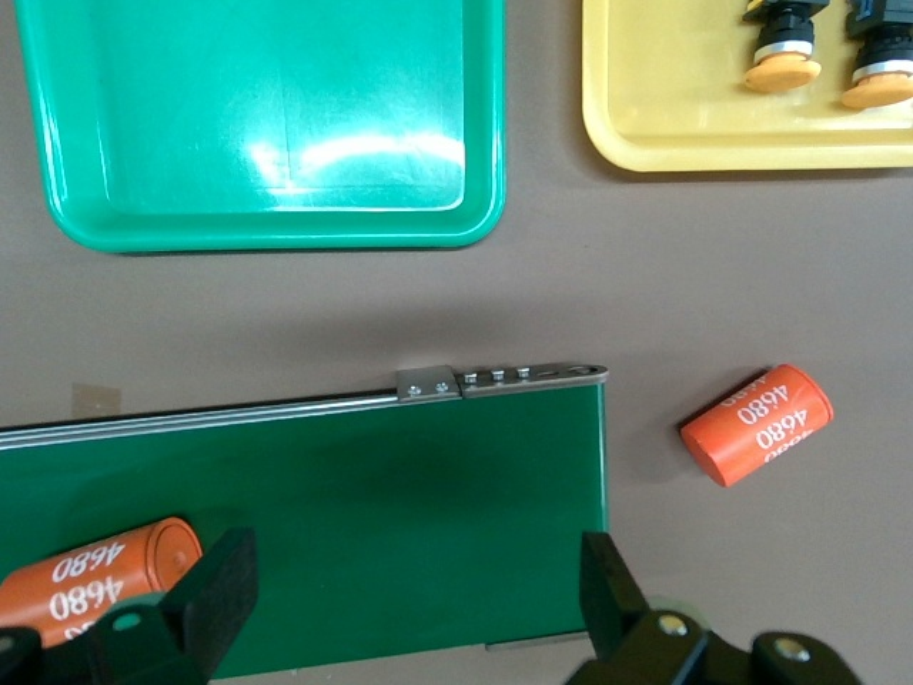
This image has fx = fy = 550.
The yellow tray at (x=666, y=100) lies, in relation to the green tray at (x=204, y=124), on the right side of it in the image.
Gripper direction (vertical, image) to get away from the yellow tray at (x=666, y=100): down.
The vertical direction in the image that takes the gripper toward the green tray at (x=204, y=124) is up.
